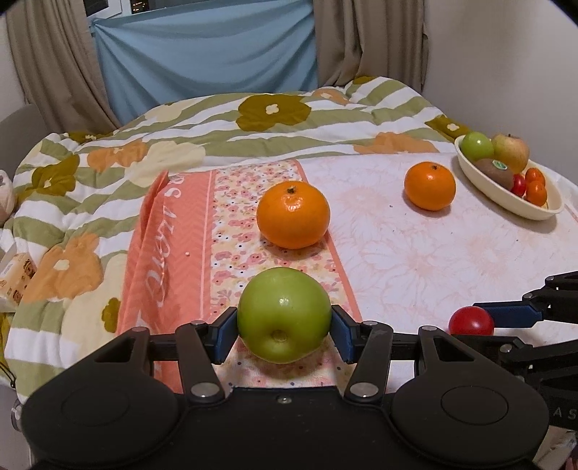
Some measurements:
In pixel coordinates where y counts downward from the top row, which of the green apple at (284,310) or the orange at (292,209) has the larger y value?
the green apple
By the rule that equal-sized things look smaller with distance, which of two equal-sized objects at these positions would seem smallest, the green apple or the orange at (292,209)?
the orange
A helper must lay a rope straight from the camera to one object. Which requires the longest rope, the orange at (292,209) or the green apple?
the orange
